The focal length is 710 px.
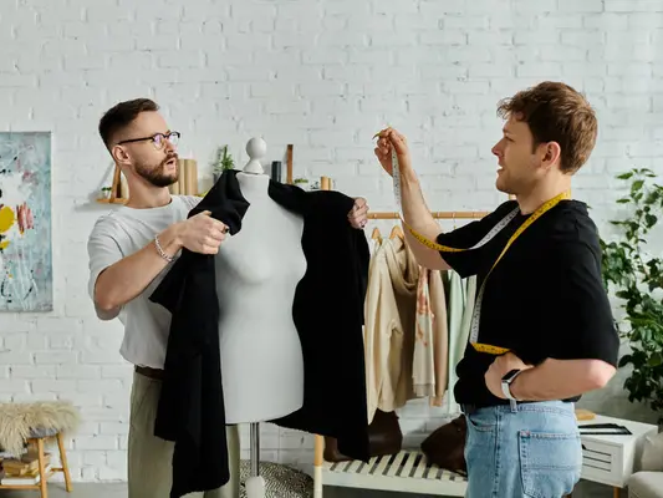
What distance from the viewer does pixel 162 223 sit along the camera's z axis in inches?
84.3

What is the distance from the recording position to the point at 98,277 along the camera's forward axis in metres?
1.93

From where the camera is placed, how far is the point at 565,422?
1754 mm

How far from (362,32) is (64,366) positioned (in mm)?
2646

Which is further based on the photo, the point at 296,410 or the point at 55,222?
the point at 55,222

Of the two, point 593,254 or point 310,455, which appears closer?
point 593,254

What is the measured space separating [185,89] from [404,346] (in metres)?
1.97

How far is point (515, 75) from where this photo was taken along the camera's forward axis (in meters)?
4.03

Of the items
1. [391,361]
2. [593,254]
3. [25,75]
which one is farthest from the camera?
[25,75]

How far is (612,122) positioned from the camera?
4.02 meters

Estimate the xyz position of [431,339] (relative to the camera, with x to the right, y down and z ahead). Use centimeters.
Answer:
(48, 44, 345)

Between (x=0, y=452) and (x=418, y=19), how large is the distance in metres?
3.31

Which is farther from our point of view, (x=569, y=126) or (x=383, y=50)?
(x=383, y=50)

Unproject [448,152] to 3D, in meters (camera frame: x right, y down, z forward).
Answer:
(0.67, -0.55, 4.07)

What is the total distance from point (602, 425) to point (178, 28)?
3.15 metres

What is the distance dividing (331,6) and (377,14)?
0.27m

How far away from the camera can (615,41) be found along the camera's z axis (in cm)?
399

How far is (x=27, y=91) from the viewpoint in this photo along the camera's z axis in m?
4.20

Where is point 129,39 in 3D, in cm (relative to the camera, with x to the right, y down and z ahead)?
(-118, -123, 415)

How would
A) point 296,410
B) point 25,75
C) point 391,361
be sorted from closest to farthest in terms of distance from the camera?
point 296,410
point 391,361
point 25,75

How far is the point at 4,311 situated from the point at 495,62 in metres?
3.25

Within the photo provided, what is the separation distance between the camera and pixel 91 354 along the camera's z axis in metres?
4.23

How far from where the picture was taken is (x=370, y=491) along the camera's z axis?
4095 millimetres
